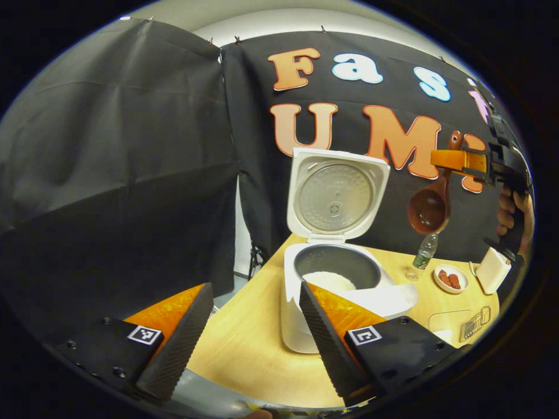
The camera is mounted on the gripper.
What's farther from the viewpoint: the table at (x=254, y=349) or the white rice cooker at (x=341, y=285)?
white rice cooker

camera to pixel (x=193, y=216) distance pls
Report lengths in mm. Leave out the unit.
738

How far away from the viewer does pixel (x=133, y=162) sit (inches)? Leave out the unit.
16.2

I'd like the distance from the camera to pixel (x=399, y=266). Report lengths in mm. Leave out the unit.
606

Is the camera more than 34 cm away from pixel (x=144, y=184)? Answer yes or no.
Yes

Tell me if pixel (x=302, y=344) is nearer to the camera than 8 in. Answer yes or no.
No

